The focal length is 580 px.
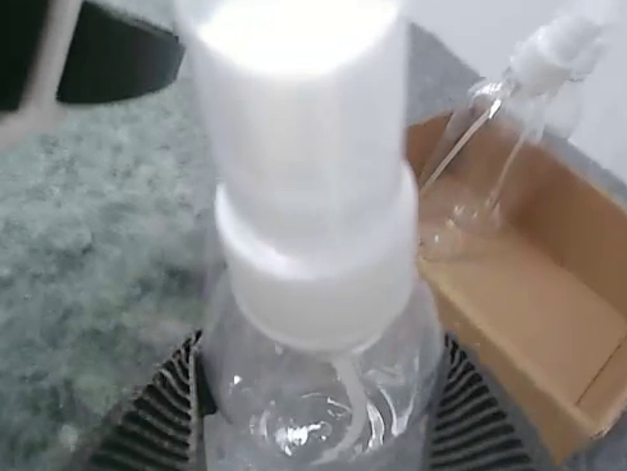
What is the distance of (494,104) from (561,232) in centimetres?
11.5

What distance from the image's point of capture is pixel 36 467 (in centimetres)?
19.4

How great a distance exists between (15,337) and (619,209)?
0.295 m

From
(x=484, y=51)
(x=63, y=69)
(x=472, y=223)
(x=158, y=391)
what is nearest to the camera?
(x=158, y=391)

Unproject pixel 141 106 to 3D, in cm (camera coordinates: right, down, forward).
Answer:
(-9.6, -7.2, 32.9)

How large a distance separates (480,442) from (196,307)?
6.98 inches

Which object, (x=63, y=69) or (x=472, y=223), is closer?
(x=63, y=69)

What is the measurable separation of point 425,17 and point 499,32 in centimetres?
7.6

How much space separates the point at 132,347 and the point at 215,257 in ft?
0.191

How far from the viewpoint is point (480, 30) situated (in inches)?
19.39

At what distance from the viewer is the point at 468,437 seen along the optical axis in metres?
0.092

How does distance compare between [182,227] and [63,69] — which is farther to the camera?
[182,227]

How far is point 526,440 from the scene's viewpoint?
8.6cm

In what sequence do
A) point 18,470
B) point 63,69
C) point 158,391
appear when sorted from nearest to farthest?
point 158,391 < point 63,69 < point 18,470

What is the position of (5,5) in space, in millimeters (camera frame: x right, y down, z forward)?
(-59, -44, 114)

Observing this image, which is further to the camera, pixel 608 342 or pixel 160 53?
pixel 608 342

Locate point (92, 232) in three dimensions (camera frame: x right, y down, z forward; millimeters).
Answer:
(-97, -2, 262)

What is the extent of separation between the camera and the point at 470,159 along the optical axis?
0.284 m

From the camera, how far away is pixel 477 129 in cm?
27.3

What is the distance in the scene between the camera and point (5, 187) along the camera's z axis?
265 millimetres

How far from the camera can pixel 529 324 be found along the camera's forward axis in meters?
0.305

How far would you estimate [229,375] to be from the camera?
108 mm

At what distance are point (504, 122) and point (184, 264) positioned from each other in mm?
160
